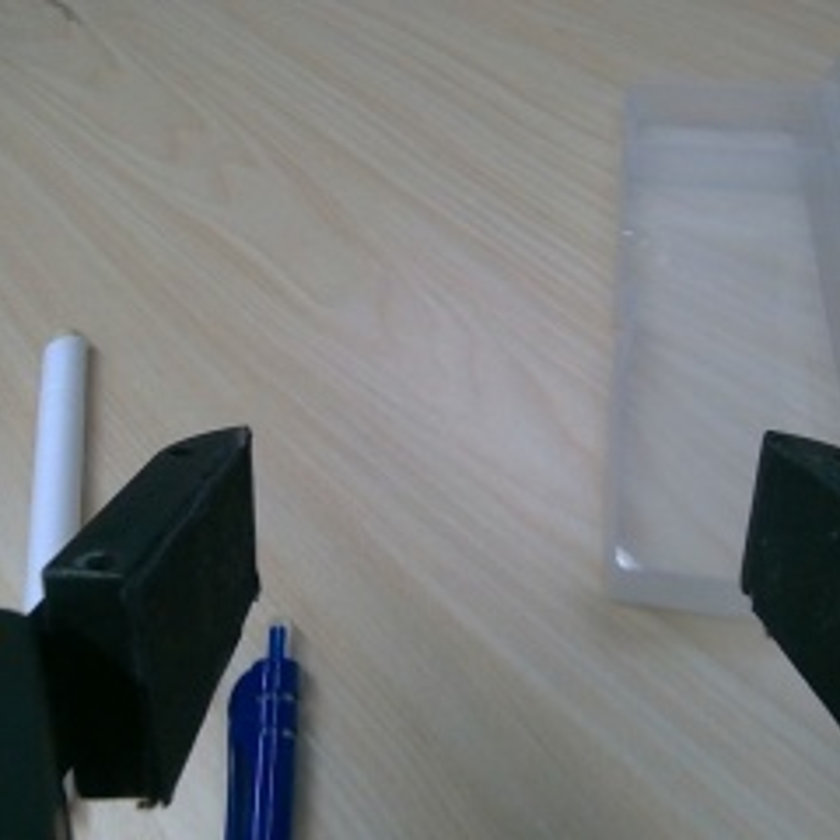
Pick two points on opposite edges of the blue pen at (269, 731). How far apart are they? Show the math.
Physical size ≈ 1.5 cm
Endpoints: (228, 730), (294, 733)
Size in the image = √((294 - 228)² + (733 - 730)²) = 66 px
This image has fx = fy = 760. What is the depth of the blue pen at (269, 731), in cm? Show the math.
Depth = focal length · physical size / size in the image = 760 · 1.5 / 66 = 17.3 cm
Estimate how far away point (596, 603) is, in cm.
19.1
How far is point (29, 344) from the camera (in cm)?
25.6
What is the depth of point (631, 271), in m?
0.260
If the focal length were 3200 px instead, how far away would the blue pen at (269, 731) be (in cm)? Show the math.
Depth = focal length · physical size / size in the image = 3200 · 1.5 / 66 = 72.7 cm
